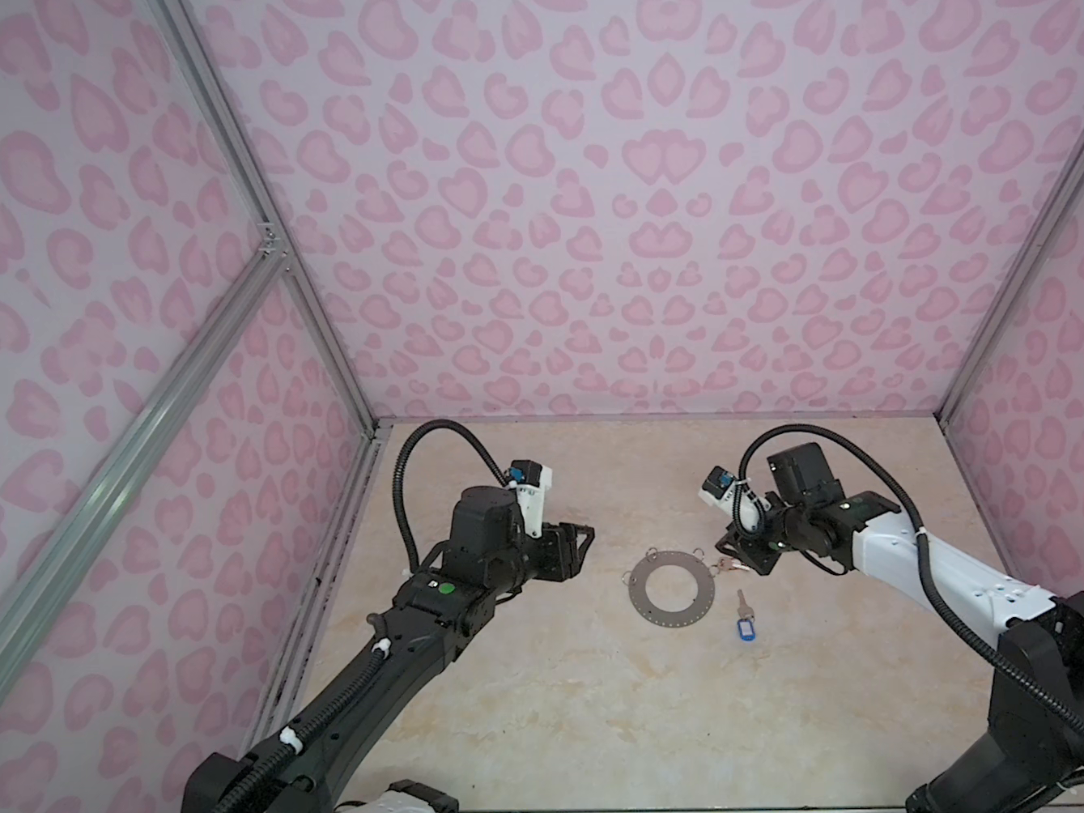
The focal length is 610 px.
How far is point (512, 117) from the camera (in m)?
0.843
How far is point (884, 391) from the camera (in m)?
1.217
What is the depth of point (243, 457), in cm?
89.3
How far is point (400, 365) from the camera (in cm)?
115.8
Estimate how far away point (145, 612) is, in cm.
72.2
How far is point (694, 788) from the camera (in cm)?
80.1
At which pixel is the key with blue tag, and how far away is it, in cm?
(746, 632), 92.9 cm
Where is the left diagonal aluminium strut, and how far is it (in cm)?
(267, 261), 90.1 cm
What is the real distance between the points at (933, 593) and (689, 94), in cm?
71.6
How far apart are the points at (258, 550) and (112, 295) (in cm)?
41.2
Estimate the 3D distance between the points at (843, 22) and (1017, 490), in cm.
78.7
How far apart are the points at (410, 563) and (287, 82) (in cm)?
66.6
